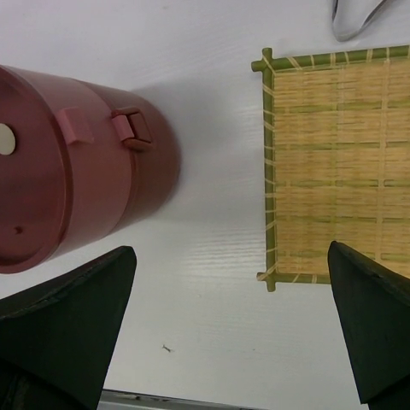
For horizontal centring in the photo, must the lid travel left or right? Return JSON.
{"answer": "right"}
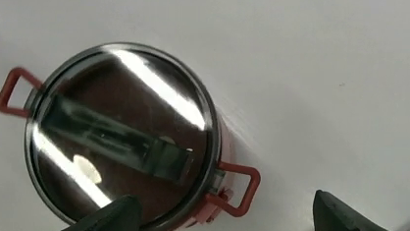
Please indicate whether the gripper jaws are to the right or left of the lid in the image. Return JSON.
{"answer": "right"}
